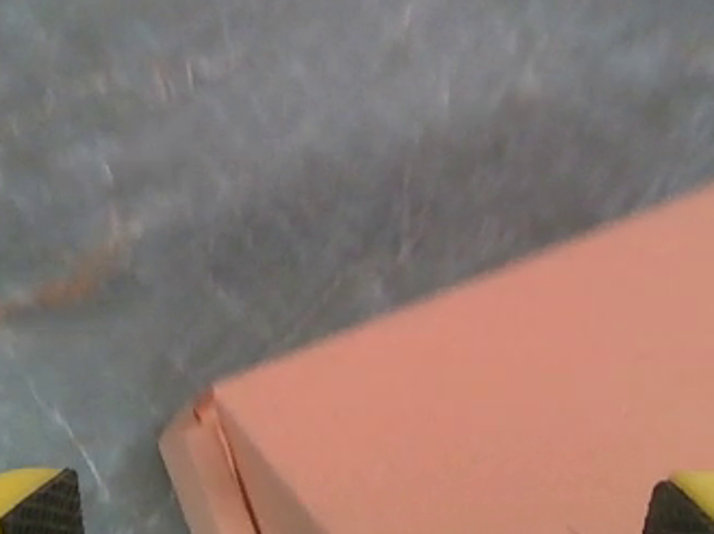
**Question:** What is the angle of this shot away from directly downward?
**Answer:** 25 degrees

